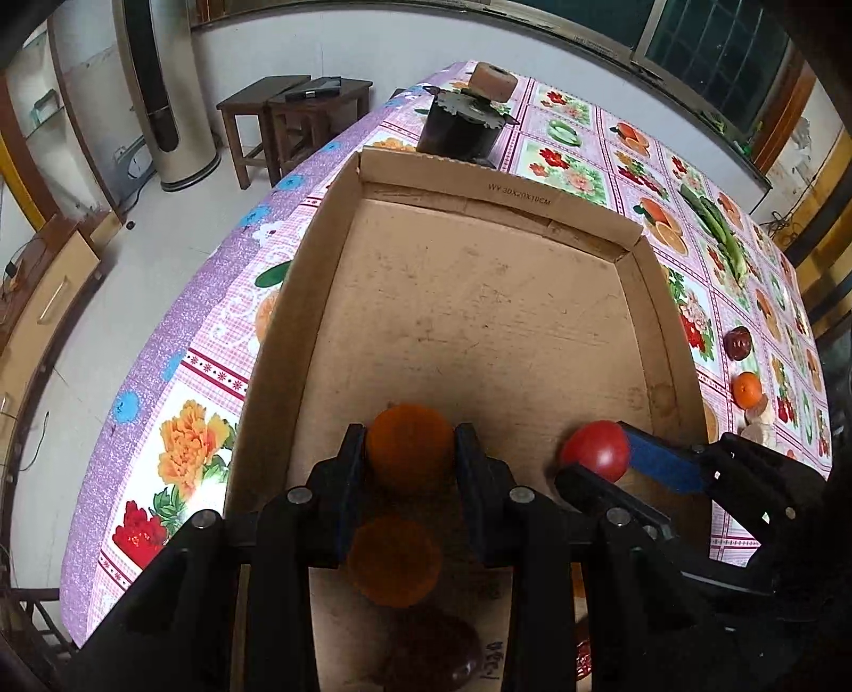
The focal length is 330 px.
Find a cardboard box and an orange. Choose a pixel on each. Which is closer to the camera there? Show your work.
Cardboard box: at (478, 297), depth: about 17.0 cm
Orange: at (409, 444), depth: about 10.5 cm
Compare the depths: 10.5 < 17.0
Answer: orange
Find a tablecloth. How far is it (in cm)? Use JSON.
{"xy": [176, 405], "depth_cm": 12.5}
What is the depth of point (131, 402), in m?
0.12
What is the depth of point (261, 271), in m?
0.16
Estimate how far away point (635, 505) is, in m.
0.08
